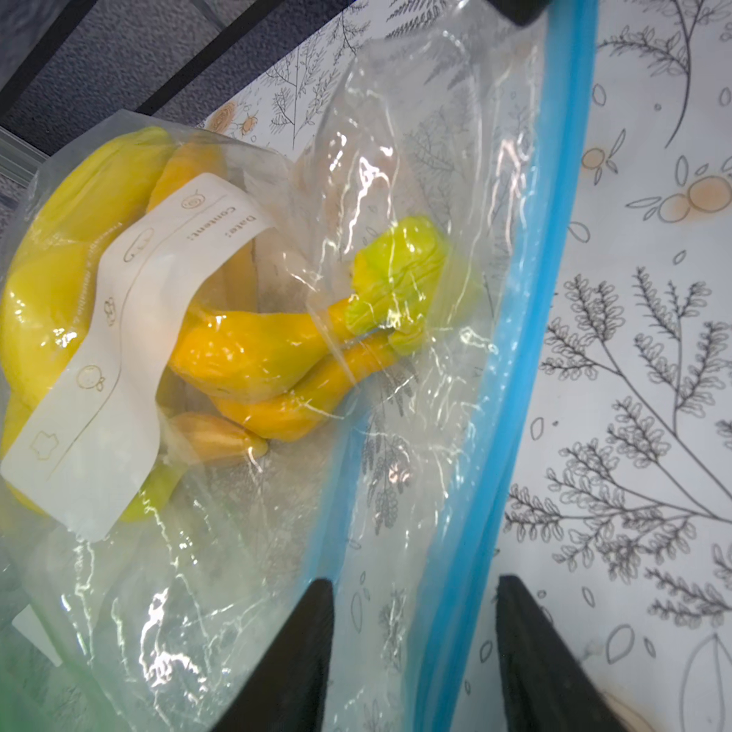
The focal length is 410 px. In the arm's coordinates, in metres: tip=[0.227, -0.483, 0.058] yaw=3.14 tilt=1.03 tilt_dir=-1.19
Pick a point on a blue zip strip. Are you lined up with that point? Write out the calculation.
Blue zip strip: pixel (441, 629)
Going straight down, the gripper lands at: (480, 590)
Gap right in the picture ≈ -0.014 m
Gap up in the picture ≈ -0.010 m
Picture right, in the arm's axes = (cos(yaw), sin(yaw)) = (cos(3.14), sin(3.14)) = (-1.000, 0.002)
Picture up, in the arm's axes = (-sin(yaw), cos(yaw)) = (-0.002, -1.000)
Move = gap right * picture right + gap up * picture up = -0.014 * (-1.000, 0.002) + (-0.010) * (-0.002, -1.000) = (0.014, 0.010) m
New position = tip + move = (0.227, -0.483) + (0.014, 0.010) = (0.241, -0.473) m
Length of the move = sqrt(0.014^2 + 0.010^2) = 0.017 m
Lined up (within 0.02 m)? 0.017 < 0.02, so yes
